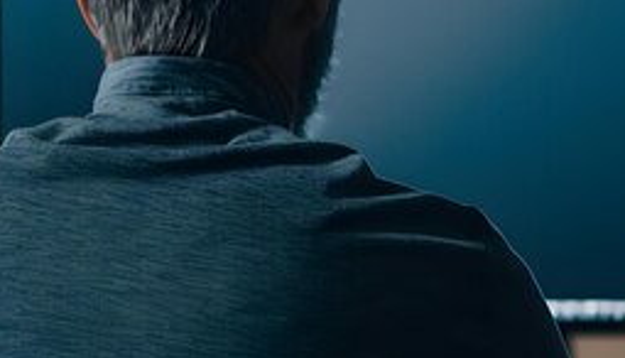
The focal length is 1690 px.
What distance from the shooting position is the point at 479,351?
94 centimetres

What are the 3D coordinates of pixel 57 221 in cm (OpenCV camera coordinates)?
(-14, 2, 95)

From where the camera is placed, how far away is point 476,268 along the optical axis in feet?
3.15

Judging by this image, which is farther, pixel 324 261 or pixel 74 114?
pixel 74 114

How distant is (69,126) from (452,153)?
2.40ft

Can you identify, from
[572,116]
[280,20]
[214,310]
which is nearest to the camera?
[214,310]

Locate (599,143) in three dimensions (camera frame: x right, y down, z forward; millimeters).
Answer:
(289, -36, 1699)

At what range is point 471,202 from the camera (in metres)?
1.70

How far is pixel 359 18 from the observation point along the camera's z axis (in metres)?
1.70

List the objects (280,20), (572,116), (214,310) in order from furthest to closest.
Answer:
(572,116), (280,20), (214,310)

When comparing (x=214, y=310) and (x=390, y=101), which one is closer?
(x=214, y=310)

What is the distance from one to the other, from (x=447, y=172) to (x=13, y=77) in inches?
17.7

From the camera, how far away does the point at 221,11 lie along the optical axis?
3.62ft

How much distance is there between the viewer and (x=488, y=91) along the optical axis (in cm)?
170

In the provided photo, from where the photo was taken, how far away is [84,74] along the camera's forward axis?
5.67 feet

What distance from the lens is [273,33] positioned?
3.70 feet

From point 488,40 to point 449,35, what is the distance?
0.04 m

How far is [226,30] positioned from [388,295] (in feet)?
0.84

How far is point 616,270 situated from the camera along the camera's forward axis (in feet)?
5.60

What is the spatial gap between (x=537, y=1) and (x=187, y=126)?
768mm

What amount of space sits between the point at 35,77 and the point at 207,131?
760 millimetres

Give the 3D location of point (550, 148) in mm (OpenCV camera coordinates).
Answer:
(240, -31, 1703)
